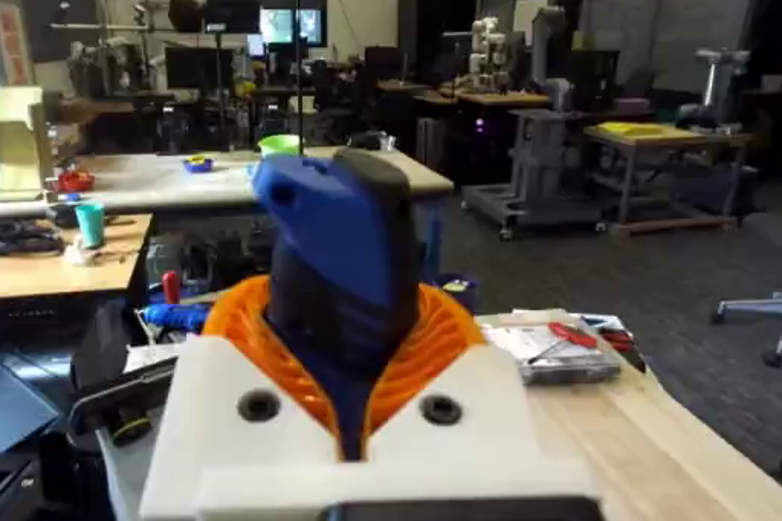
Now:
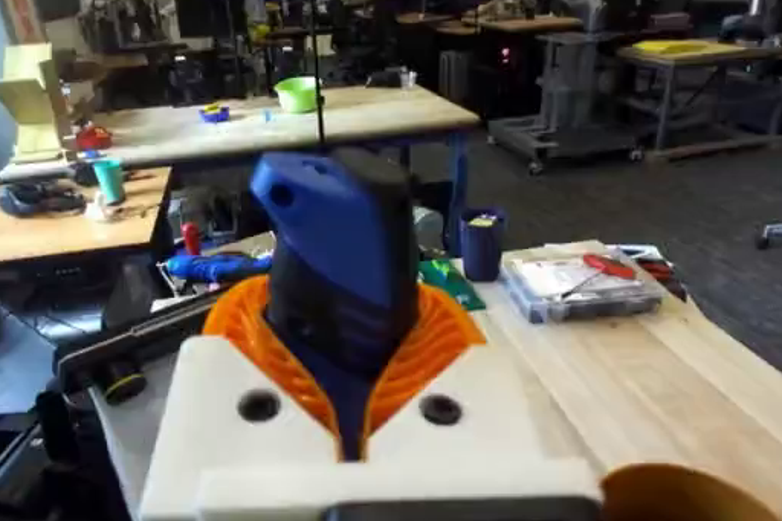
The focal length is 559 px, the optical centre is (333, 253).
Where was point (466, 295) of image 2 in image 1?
hidden
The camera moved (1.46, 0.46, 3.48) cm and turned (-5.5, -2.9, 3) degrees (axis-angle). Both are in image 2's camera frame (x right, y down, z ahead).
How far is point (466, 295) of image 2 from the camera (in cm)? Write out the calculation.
In image 1: hidden, so can't triangulate
Estimated depth ≈ 80.9 cm
